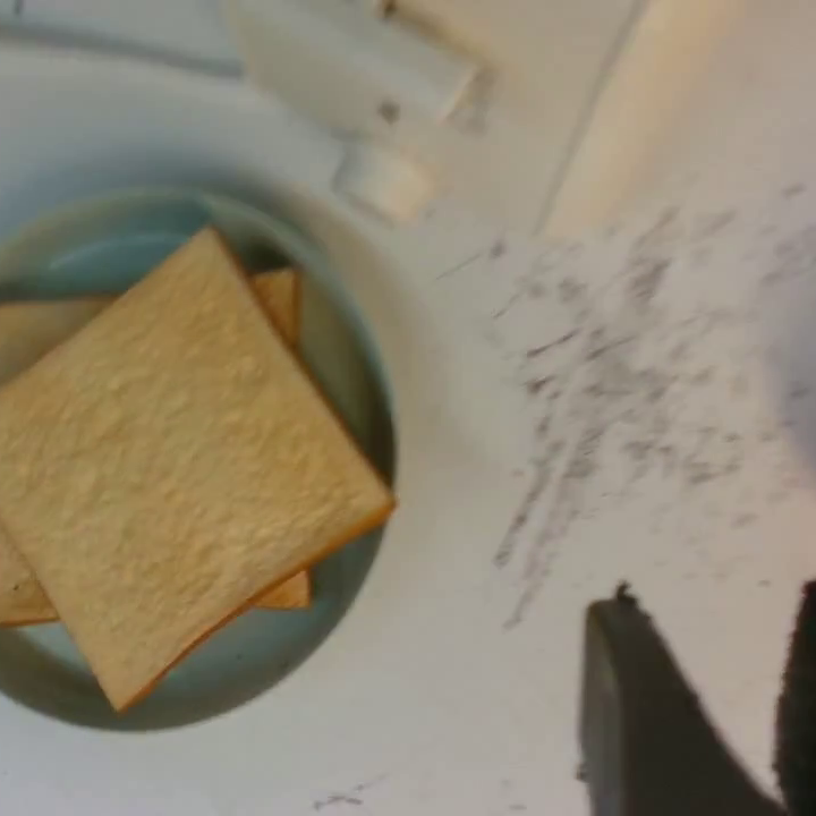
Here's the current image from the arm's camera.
Q1. width check, the bread at (178, 479) vs 0.28m: is it wider
Yes or no?
A1. No.

Q2. Depth reading at the bread at (178, 479)?
A2. 0.335m.

